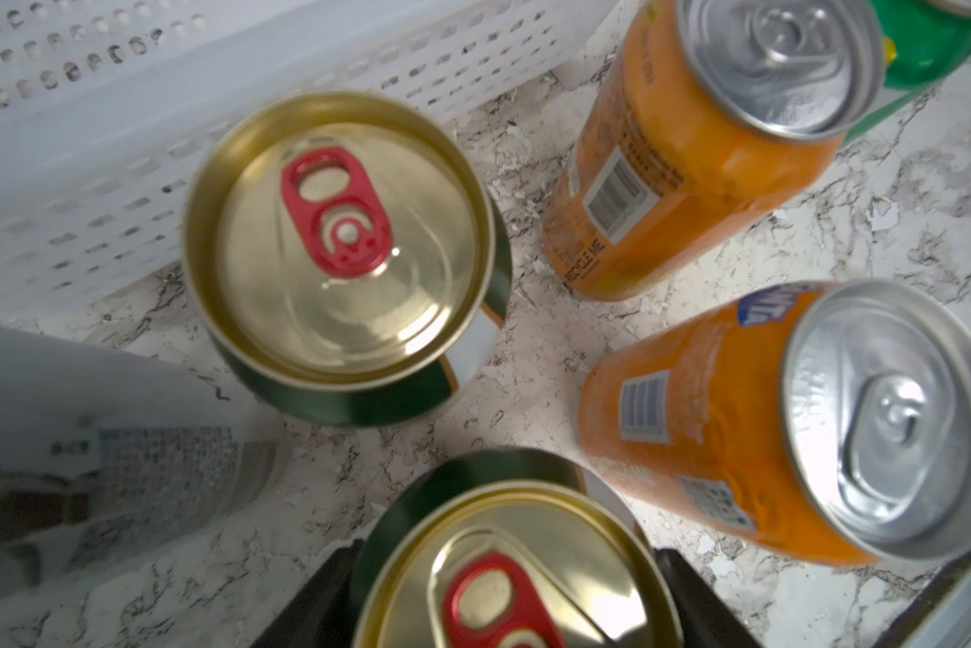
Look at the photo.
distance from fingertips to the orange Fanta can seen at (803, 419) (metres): 0.072
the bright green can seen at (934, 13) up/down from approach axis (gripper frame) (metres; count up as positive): 0.114
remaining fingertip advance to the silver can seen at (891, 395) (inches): 0.3
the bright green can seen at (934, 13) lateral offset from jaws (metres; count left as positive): -0.121
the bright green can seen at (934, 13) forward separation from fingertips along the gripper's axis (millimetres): 77
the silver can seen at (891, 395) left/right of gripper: right
